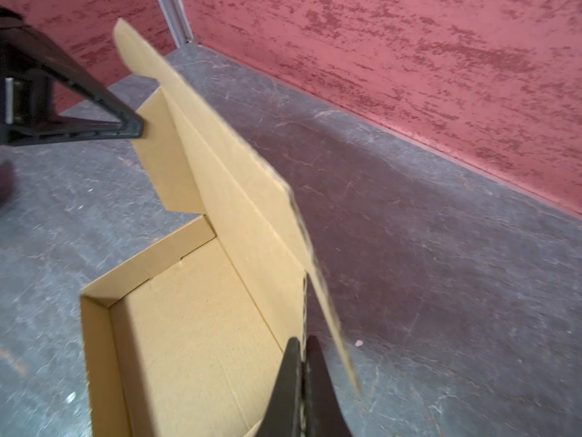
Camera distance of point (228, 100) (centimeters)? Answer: 47.2
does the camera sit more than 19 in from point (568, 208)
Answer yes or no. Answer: No.
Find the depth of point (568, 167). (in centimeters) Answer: 28.9
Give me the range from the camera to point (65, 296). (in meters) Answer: 0.302
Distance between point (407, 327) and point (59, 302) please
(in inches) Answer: 15.5
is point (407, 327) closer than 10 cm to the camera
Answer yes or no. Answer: No.
